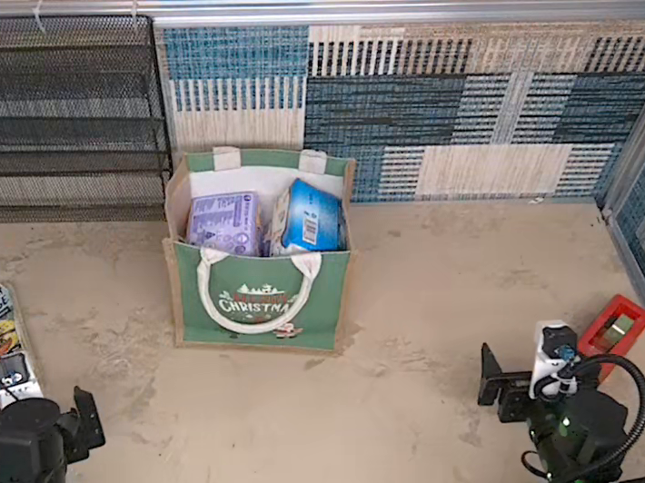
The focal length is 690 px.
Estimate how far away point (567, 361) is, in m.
0.757
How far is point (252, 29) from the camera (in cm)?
100.8
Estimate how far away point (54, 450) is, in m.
0.664
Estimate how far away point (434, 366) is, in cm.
102.5
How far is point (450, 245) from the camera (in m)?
1.209
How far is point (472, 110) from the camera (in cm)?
113.3
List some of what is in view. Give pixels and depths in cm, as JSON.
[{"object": "black wire mesh shelf", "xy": [31, 116], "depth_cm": 111.8}]
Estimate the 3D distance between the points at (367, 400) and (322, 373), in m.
0.082
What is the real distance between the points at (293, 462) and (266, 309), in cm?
21.2
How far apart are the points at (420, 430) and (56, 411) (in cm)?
52.0
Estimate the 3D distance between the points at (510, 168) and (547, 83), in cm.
17.5
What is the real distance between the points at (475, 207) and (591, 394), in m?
0.577
